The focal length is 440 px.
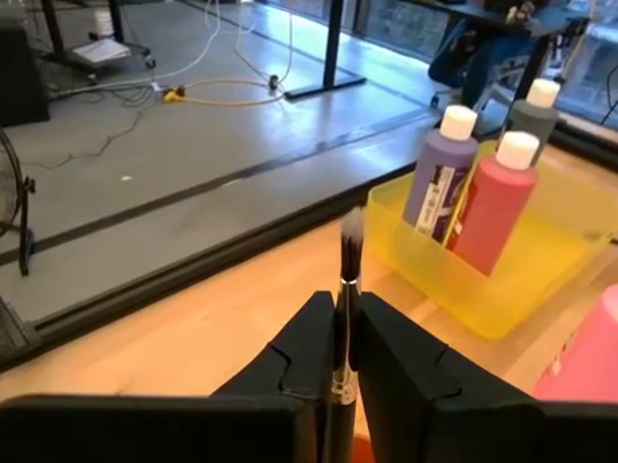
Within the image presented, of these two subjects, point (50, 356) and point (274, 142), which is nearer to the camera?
point (50, 356)

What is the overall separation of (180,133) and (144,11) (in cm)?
268.1

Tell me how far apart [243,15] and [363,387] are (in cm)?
503.7

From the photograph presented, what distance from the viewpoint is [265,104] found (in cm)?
289.3

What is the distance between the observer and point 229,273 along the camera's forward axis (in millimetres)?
430

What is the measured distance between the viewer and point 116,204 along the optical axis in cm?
187.8

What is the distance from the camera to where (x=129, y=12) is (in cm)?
428.1

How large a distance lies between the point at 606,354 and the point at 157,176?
81.44 inches

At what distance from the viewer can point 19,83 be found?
7.345 feet

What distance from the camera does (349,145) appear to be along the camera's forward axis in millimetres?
2552

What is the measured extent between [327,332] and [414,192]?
14.33 inches

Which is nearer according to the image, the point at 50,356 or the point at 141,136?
the point at 50,356

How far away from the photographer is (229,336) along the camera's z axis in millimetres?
372

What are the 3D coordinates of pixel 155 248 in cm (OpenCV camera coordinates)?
(-60.4, 6.9, 169.1)

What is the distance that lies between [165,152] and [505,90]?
7.547 feet

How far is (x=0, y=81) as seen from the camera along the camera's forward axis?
2.179m

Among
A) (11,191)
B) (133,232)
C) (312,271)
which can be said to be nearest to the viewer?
(312,271)

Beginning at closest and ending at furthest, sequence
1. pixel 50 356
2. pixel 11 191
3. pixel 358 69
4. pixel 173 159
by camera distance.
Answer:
pixel 50 356 → pixel 11 191 → pixel 173 159 → pixel 358 69

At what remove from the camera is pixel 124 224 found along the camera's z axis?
5.837ft

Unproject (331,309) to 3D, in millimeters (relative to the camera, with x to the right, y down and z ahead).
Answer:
(5, 17, 93)

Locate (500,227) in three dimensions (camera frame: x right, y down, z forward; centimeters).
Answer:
(16.5, -0.3, 37.7)

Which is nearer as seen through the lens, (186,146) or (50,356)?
(50,356)

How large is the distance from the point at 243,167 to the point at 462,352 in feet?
6.428
